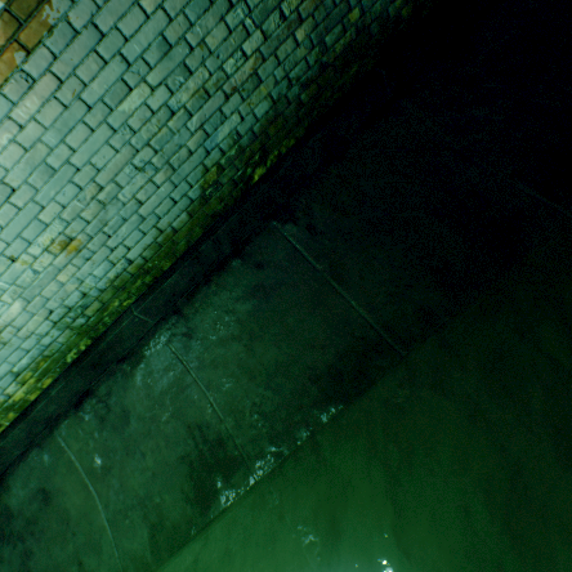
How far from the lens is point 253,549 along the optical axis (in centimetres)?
271

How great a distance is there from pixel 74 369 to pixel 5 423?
2.59ft

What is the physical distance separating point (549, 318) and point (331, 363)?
1.27 meters

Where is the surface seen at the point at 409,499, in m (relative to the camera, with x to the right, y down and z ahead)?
(0.68, 1.21, 2.47)

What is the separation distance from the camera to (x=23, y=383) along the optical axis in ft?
9.94

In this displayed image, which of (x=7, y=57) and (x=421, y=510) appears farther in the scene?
(x=421, y=510)

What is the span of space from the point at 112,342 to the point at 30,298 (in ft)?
2.39

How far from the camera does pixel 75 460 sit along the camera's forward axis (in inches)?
128

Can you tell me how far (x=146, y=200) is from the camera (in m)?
2.64

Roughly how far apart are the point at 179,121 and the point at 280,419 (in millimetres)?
2045

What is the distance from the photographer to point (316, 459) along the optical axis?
2.77 m

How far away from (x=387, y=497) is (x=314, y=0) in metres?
2.96

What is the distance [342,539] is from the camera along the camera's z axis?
253 centimetres

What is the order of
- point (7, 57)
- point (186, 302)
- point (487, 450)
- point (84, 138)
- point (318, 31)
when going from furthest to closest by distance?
1. point (186, 302)
2. point (318, 31)
3. point (487, 450)
4. point (84, 138)
5. point (7, 57)

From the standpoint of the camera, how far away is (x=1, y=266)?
7.74 feet

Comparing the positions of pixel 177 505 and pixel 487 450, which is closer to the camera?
pixel 487 450

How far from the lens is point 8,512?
3.29 m

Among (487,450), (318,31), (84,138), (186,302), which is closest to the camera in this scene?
(84,138)

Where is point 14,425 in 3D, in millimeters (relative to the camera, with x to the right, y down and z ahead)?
(-2235, 1150, 3168)

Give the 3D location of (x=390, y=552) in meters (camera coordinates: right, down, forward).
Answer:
(0.56, 1.47, 2.40)

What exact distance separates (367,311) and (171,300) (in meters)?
1.49

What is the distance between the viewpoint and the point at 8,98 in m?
1.86

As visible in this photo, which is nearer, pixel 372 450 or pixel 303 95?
pixel 372 450
